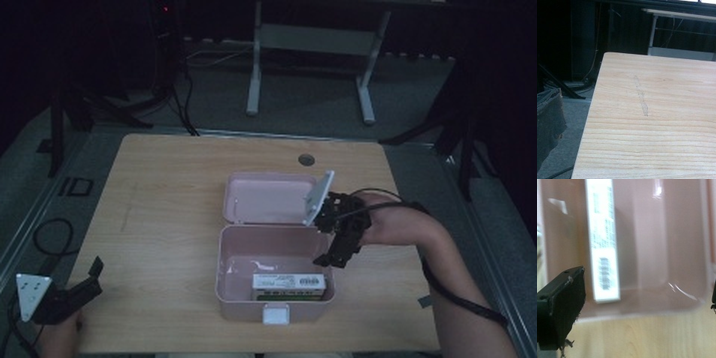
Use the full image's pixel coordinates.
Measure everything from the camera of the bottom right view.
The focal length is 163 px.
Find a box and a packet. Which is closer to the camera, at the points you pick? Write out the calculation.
Box: at (669, 234), depth ~ 28.0 cm
Packet: at (603, 242), depth ~ 18.4 cm
Comparison: 18.4 < 28.0
Closer to the camera: packet
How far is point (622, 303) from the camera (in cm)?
28.1
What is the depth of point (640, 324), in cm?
28.4
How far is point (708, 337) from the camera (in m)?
0.292
